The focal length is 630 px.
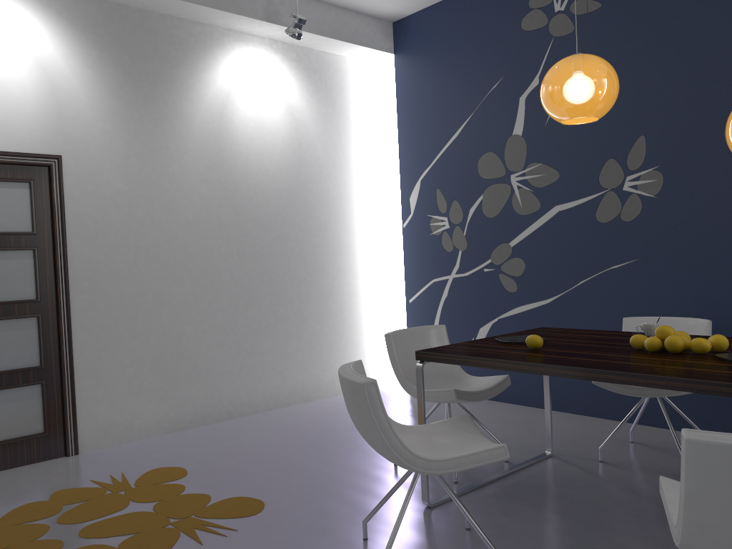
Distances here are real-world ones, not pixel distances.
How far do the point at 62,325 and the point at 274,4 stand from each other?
2992mm

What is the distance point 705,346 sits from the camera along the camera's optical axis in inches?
103

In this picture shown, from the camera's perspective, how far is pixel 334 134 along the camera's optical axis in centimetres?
595

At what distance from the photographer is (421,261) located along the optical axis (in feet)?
19.4

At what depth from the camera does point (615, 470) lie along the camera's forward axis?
3557 mm

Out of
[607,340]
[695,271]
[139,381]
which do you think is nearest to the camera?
[607,340]

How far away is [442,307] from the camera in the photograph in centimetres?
576

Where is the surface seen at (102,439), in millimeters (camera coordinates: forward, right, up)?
(4489, -1865, -1172)

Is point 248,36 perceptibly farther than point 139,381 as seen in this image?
Yes

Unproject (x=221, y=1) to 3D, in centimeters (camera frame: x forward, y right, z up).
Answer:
(484, -110, 209)

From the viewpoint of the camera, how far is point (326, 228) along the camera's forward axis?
5.86 metres

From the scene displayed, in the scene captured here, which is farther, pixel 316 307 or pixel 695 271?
pixel 316 307

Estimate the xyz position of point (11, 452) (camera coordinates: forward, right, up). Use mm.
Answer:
(4127, -2306, -1156)

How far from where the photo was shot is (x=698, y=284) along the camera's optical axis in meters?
4.11

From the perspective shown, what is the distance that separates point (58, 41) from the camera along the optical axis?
434 centimetres

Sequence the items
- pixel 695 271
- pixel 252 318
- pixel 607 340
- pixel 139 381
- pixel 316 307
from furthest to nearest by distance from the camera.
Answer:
pixel 316 307
pixel 252 318
pixel 139 381
pixel 695 271
pixel 607 340

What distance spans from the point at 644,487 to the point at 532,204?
2.40 m

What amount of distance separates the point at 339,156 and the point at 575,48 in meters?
2.29

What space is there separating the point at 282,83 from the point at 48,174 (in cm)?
214

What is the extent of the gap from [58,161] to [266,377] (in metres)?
2.34

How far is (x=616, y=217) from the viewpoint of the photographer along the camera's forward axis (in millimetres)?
4493

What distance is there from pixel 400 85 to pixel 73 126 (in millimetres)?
2962

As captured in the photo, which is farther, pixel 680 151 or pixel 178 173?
pixel 178 173
